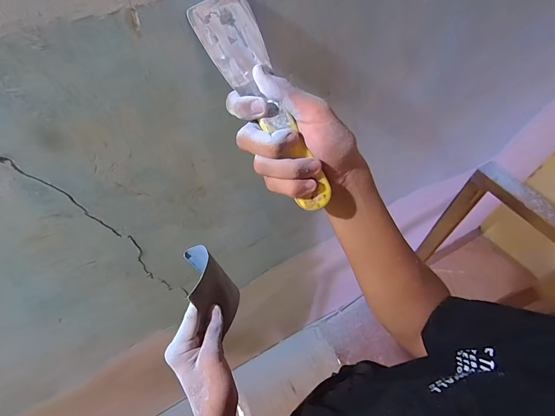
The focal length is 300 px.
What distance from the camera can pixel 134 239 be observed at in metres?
0.400

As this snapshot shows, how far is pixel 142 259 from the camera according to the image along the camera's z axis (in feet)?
1.445

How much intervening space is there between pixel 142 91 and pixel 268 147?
12.7 centimetres

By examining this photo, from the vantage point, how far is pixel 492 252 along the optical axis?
1.718m

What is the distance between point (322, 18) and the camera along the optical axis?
0.969 feet

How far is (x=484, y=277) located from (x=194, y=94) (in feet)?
6.142

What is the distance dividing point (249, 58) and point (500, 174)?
949 mm

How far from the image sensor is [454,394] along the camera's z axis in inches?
9.10

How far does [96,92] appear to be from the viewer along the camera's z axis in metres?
0.239

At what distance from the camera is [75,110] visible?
0.241m

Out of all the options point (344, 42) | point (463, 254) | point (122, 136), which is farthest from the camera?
point (463, 254)

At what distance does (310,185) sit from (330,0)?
0.602 feet

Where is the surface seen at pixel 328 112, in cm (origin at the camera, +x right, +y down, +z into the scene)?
(4.1, -7.8, 24.2)

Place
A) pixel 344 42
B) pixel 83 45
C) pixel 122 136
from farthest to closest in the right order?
1. pixel 344 42
2. pixel 122 136
3. pixel 83 45

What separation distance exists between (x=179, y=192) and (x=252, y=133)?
0.176 meters

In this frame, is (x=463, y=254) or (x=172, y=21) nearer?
(x=172, y=21)

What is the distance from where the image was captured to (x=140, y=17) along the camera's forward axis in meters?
0.216

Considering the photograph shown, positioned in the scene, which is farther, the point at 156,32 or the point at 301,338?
the point at 301,338

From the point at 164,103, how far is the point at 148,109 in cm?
1.6

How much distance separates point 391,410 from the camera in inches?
10.74

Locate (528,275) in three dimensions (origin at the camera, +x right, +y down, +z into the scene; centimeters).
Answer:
(133.3, 36.0, 165.9)

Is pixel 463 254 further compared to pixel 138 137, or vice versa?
pixel 463 254

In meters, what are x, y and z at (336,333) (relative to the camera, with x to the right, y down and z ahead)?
(0.294, 0.635, 1.541)
